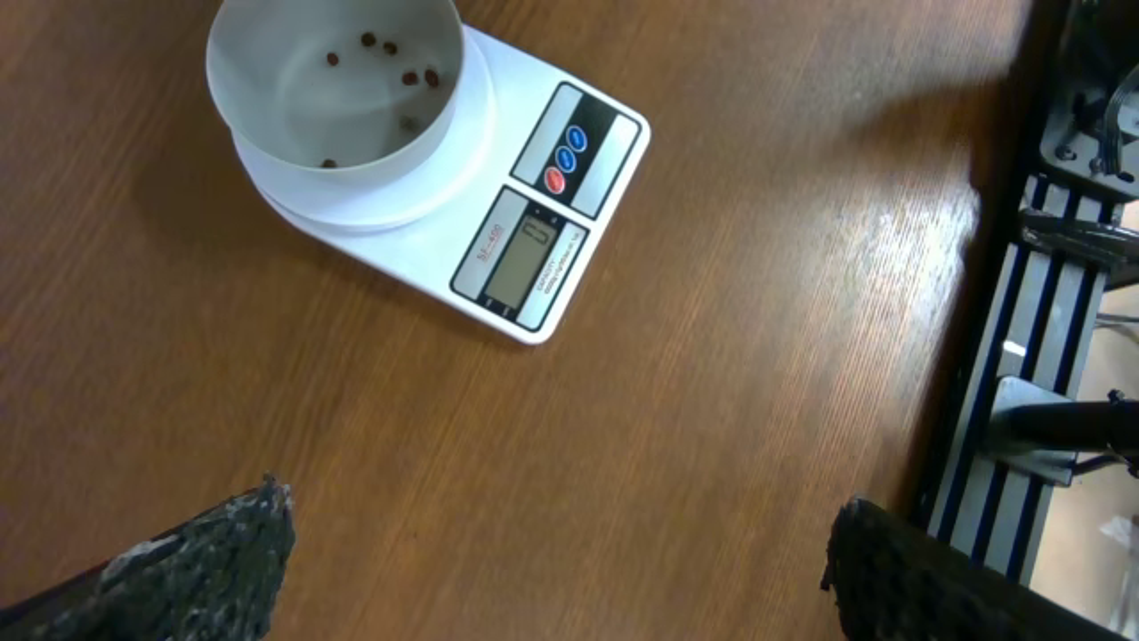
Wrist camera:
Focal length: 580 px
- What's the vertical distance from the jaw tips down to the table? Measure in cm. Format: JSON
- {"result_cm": 23.3}
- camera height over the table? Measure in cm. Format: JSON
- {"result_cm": 33.3}
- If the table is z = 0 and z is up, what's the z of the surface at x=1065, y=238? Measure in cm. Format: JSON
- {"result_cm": 2.2}
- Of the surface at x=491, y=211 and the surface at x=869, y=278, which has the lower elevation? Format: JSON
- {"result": "surface at x=869, y=278"}
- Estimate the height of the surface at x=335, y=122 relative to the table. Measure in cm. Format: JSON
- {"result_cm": 4.3}
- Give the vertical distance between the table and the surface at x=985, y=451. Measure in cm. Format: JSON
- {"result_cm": 1.8}
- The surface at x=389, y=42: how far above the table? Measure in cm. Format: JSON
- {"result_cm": 4.6}
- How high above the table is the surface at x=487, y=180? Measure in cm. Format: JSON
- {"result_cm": 2.4}
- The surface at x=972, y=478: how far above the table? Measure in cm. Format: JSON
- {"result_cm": 1.6}
